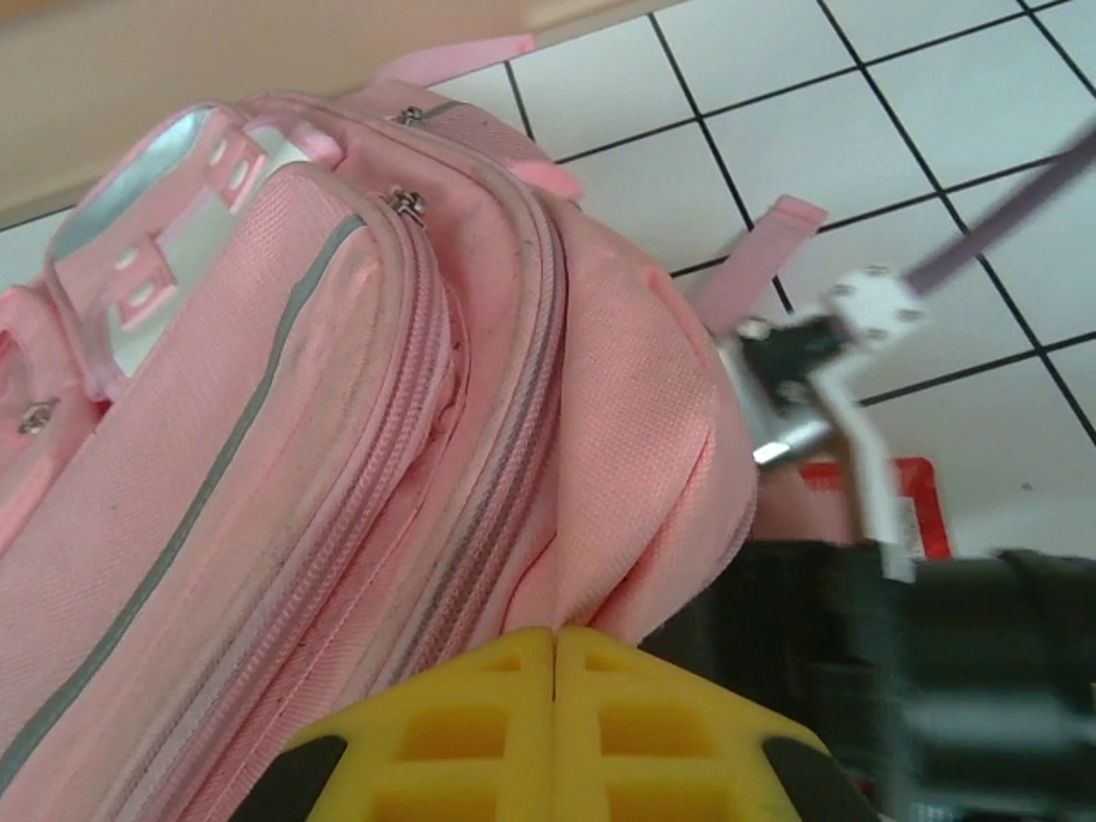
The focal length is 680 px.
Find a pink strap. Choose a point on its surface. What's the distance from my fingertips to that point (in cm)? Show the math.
Where the fingertips would meet: at (554, 661), depth ~ 9.4 cm
Pink strap: at (793, 221), depth ~ 36.7 cm
Ahead = object depth - fingertip depth = 36.7 - 9.4 = 27.3 cm
Right of the fingertips ~ 13.4 cm
Down from the fingertips ~ -13.9 cm
Distance = sqrt(ahead**2 + right**2 + down**2) = sqrt(27.3**2 + 13.4**2 + (-13.9)**2) = 33.4 cm
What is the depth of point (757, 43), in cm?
41.8
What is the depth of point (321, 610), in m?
0.131
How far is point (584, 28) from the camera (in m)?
0.450
